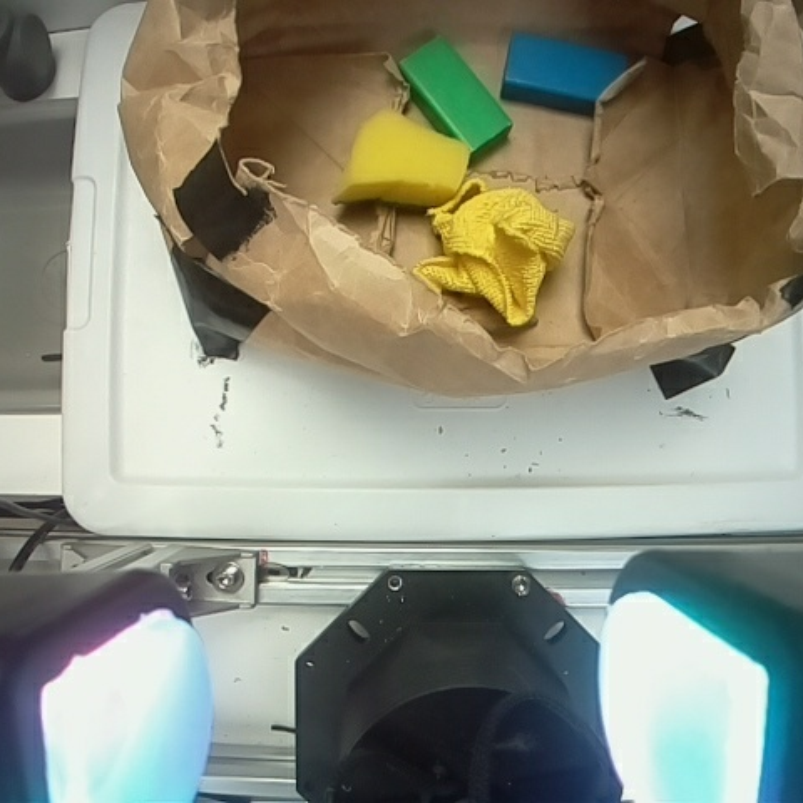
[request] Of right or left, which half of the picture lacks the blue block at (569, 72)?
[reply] left
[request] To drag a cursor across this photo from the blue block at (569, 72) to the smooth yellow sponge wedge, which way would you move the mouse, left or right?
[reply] left
